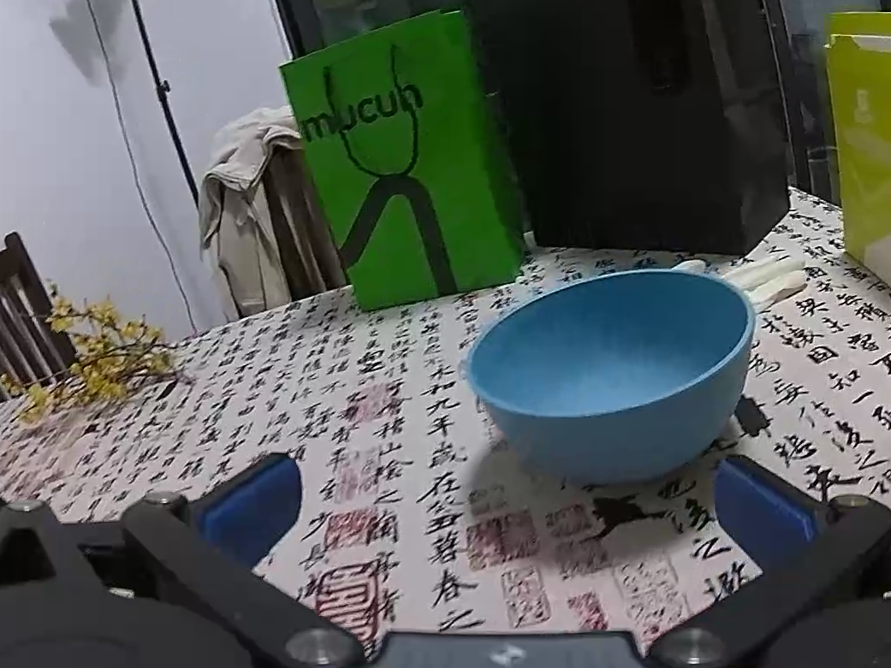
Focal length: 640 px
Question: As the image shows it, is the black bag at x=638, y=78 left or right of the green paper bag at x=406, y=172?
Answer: right

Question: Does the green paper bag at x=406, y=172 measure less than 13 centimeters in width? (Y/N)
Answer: N

